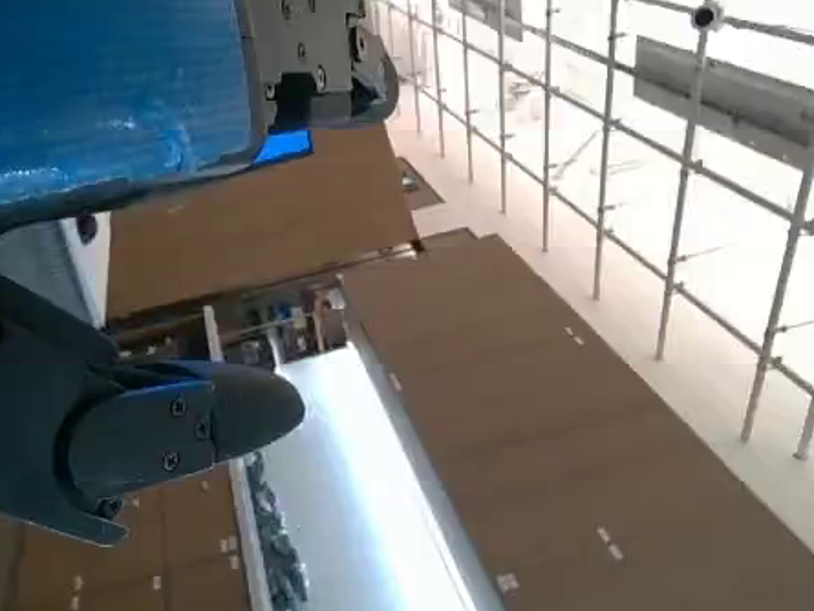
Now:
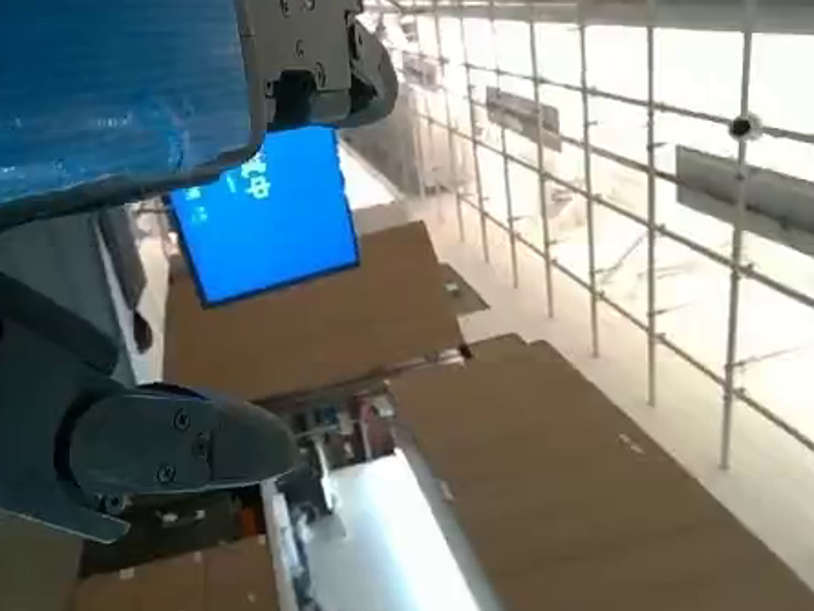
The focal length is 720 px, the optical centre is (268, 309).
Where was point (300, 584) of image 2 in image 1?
[253, 472]
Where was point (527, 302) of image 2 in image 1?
[481, 197]
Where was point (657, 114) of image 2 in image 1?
[621, 1]
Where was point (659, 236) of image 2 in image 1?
[614, 131]
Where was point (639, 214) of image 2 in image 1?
[596, 108]
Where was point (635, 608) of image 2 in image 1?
[568, 488]
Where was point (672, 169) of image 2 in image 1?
[631, 61]
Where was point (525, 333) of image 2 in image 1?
[477, 228]
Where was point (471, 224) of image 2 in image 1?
[428, 116]
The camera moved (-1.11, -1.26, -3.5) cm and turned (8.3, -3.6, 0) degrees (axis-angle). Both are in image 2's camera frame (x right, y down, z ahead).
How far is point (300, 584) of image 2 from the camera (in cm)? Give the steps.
Match in image 1: (253, 472)
Lens distortion: small
Without the rotation = (253, 472) rotated by (-8.3, 3.6, 0) degrees = (299, 586)
Parallax in y = 586 − 584 = 2 px, too small to triangulate
Estimated depth ≈ 292.3 cm
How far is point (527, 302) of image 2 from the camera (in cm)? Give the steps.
Match in image 1: (481, 197)
Lens distortion: small
Without the rotation = (481, 197) rotated by (-8.3, 3.6, 0) degrees = (528, 301)
Parallax in x = 528 − 527 = 1 px, too small to triangulate
Estimated depth ≈ 471.7 cm
